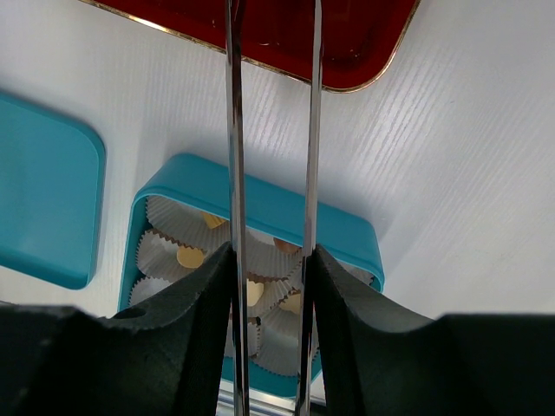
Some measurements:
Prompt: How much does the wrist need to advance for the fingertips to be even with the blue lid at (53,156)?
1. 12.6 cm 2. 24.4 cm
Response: 1

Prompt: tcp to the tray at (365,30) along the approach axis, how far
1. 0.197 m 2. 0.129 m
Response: 2

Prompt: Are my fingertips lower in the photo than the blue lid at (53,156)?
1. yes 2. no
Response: 1

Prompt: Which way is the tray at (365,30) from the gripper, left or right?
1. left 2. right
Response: 2

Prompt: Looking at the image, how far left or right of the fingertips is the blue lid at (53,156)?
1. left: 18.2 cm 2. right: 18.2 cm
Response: 1

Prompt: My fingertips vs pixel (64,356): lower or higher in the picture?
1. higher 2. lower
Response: 1

